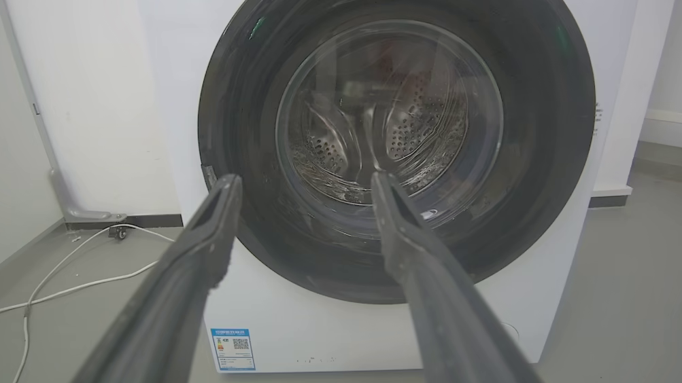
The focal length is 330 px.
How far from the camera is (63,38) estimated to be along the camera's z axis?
0.862 m

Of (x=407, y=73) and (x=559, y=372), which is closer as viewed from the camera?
(x=407, y=73)

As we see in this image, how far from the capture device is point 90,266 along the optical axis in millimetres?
989

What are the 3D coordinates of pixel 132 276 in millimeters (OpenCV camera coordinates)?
(-609, 251, 947)

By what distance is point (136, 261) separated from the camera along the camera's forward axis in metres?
1.009

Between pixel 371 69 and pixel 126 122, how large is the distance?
90.7cm

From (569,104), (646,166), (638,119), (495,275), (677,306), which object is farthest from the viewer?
(646,166)

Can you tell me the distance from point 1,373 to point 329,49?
0.960 m

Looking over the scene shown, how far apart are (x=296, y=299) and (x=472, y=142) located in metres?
0.376

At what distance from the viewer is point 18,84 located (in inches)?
34.86

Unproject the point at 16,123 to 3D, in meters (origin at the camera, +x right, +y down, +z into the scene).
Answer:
(-0.978, -0.201, 0.893)

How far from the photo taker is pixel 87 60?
895mm

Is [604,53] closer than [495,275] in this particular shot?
Yes

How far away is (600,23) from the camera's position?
1.320ft

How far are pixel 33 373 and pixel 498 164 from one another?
99.6 cm

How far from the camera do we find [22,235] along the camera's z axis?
0.938m

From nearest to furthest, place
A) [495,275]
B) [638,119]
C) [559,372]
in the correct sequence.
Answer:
[495,275] → [559,372] → [638,119]

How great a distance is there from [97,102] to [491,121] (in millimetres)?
1094

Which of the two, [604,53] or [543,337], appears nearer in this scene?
[604,53]

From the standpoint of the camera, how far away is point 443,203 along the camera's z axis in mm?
530

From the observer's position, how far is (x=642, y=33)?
982 millimetres

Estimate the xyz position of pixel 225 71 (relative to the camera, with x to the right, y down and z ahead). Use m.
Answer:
(-0.138, -0.143, 0.379)

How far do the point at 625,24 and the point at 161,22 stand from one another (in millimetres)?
567
